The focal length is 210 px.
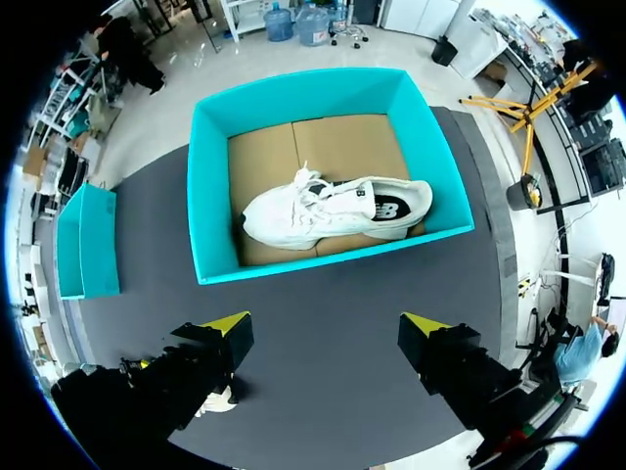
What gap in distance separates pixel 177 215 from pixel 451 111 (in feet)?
2.40

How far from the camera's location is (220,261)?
0.900 feet

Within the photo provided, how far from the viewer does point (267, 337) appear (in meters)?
0.34

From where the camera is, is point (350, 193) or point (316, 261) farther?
point (350, 193)

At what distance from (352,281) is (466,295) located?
260 mm

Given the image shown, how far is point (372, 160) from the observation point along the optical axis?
0.37 meters

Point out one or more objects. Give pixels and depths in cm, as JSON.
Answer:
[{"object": "white shoe", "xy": [337, 210], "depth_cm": 26.3}]

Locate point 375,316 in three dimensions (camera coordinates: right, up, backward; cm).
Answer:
(8.9, -13.9, -35.3)

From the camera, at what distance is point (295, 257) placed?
35.1cm

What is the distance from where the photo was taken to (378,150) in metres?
0.38

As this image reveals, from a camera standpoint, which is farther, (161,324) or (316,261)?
(161,324)

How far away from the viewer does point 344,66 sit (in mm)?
1271

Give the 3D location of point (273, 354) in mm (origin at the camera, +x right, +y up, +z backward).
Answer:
(-102, -217, -341)

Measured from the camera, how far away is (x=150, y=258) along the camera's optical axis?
0.35m

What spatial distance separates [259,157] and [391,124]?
28.5cm

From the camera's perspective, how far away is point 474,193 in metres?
0.38

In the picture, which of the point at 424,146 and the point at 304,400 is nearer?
the point at 424,146

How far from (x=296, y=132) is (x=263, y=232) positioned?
0.727 feet
